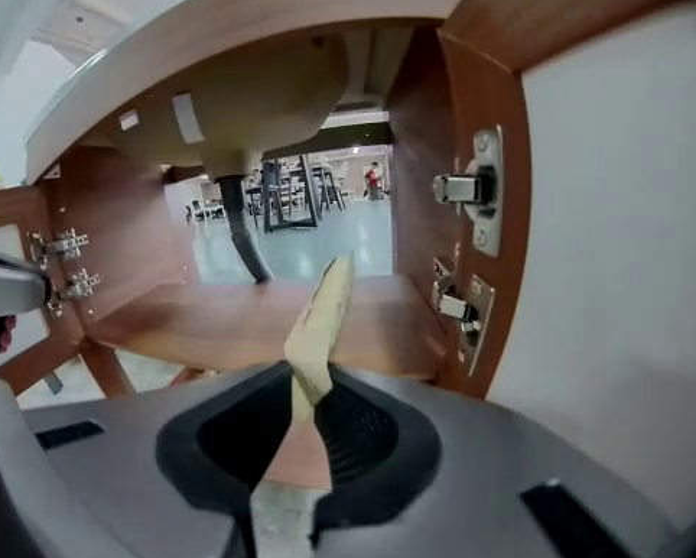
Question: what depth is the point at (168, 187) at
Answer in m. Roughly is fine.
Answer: 0.41m.

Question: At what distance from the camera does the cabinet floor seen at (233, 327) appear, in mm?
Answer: 258mm.

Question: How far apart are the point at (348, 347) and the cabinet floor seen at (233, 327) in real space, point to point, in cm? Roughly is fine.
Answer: 15cm.

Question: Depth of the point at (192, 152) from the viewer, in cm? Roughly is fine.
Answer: 22cm.

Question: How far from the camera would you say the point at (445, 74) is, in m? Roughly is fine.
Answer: 0.14m.

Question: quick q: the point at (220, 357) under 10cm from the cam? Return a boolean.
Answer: False

